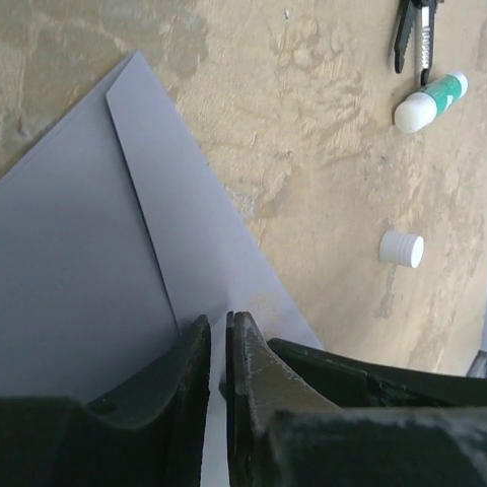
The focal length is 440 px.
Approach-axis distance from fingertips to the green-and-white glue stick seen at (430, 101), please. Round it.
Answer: 14 cm
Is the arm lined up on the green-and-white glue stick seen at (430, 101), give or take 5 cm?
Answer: No
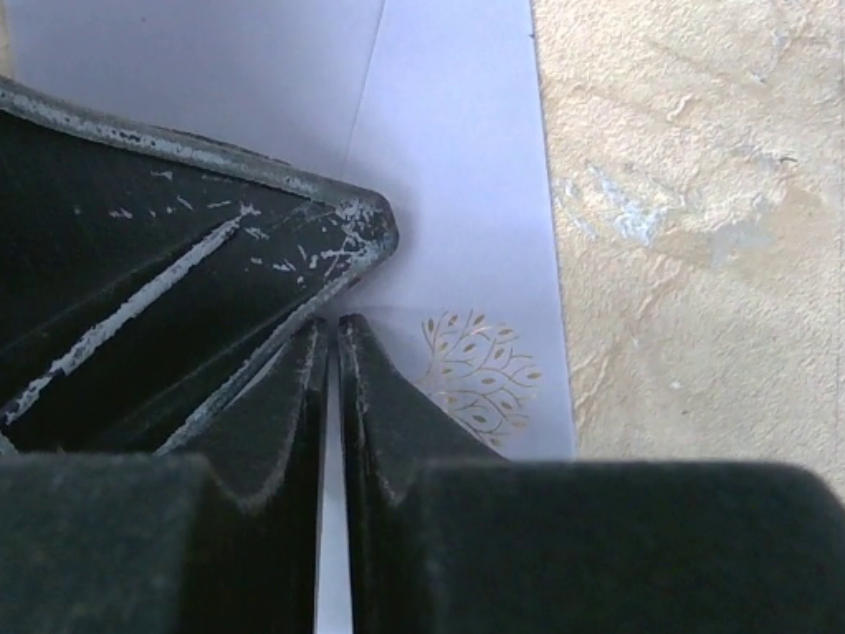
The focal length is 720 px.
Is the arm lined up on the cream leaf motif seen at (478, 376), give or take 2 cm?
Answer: No
